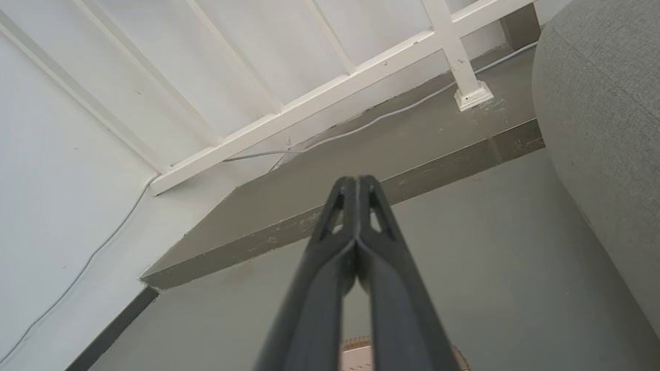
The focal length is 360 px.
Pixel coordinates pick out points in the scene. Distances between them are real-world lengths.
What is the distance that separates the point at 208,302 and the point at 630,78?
3.046 ft

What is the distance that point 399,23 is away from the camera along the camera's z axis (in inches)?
34.89

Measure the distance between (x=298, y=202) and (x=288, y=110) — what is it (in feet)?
0.73

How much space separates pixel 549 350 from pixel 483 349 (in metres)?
0.08

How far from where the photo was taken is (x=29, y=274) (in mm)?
899

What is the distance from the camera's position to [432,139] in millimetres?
740

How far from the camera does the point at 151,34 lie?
91.4 centimetres

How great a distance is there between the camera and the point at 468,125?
27.92 inches

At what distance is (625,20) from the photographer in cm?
27.7

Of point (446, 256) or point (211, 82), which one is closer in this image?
point (446, 256)

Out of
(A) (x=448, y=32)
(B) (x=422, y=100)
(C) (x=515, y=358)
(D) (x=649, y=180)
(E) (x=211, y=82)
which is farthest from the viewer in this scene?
(E) (x=211, y=82)

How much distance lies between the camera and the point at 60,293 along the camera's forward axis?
948 mm

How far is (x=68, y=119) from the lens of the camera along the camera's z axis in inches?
33.69

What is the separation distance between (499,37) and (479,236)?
0.56 metres

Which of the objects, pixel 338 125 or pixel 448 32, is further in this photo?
pixel 338 125

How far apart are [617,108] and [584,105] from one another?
4.0cm

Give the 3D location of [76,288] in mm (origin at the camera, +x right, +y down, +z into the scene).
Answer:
(-662, 270, 967)

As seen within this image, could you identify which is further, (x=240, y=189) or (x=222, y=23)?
(x=240, y=189)

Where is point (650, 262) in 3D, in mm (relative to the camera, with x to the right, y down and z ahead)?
(236, 58, 254)

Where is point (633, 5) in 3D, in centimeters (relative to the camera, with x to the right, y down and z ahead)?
(25.8, -15.2, 27.6)

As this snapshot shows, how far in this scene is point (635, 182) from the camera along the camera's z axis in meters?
0.24

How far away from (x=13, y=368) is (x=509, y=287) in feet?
3.88

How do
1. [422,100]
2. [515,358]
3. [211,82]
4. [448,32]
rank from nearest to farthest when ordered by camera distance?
[515,358], [448,32], [422,100], [211,82]
